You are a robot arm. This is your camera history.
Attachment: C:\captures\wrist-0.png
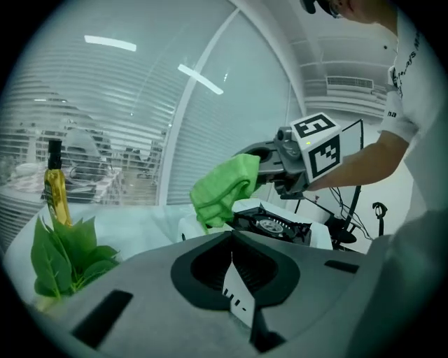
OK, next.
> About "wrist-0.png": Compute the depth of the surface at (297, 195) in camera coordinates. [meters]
0.192 meters
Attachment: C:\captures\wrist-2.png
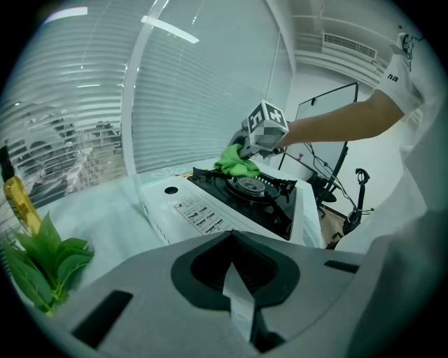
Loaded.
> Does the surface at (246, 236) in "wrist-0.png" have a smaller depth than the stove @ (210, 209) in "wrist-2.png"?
yep
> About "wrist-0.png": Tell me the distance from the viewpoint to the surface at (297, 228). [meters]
0.263 meters
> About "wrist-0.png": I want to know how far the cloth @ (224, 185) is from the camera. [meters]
0.140 meters
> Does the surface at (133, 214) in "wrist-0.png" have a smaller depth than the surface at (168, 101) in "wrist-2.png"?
yep
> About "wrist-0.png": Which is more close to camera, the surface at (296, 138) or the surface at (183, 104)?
the surface at (296, 138)
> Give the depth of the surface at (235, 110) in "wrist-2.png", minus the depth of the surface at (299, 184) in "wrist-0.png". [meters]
0.513 meters
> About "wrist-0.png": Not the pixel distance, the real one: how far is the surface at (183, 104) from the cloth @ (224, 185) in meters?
0.416 meters
